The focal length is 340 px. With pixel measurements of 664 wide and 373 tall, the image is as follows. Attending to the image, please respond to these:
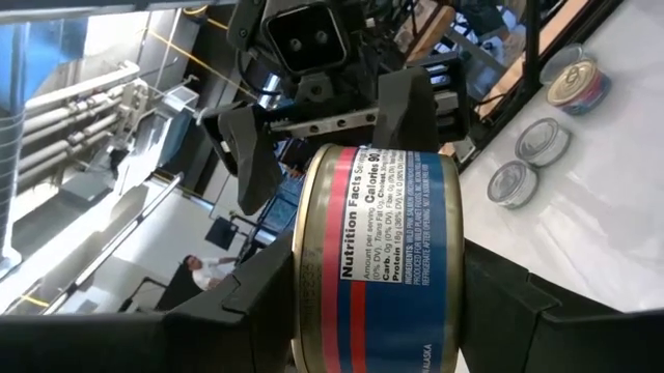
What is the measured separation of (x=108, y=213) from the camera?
146.88 inches

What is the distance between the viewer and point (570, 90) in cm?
56.6

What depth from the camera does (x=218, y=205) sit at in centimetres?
476.7

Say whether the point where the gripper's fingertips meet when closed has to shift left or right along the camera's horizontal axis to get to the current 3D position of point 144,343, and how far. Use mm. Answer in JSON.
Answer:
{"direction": "left", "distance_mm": 31}

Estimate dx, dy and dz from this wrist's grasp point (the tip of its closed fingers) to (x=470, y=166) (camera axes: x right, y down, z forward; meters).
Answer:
(0.318, -0.076, 0.704)

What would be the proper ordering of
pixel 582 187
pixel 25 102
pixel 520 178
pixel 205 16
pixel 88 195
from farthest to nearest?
1. pixel 205 16
2. pixel 88 195
3. pixel 25 102
4. pixel 520 178
5. pixel 582 187

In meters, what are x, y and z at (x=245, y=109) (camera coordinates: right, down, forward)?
(-0.064, -0.057, 0.237)

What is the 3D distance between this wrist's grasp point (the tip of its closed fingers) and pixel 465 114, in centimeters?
15.0

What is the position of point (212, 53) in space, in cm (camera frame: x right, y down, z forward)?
(-165.0, -182.9, 446.4)

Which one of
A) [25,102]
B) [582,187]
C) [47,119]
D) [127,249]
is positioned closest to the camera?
[582,187]

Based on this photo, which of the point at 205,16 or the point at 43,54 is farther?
the point at 205,16

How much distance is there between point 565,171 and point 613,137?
0.259 feet

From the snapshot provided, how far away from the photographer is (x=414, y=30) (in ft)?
6.699

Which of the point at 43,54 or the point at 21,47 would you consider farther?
the point at 43,54

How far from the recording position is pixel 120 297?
3.499 metres

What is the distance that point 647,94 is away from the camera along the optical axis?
1.581ft

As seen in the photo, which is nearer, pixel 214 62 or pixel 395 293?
pixel 395 293

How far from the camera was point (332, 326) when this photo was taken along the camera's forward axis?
0.090 metres

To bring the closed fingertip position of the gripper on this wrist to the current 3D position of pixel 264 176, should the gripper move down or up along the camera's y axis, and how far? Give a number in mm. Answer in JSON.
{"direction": "up", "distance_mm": 28}

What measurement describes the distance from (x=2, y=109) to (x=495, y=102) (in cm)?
242.1

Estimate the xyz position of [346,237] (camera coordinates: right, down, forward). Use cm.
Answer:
(0.3, 1.3, 9.1)

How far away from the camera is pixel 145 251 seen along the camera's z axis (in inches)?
153.22

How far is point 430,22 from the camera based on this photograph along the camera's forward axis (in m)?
1.916

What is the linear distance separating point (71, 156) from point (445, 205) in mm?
4117

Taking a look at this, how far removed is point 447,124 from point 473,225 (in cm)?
51.9

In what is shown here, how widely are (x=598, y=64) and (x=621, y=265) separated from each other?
15.49 inches

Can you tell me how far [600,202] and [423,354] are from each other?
0.516 metres
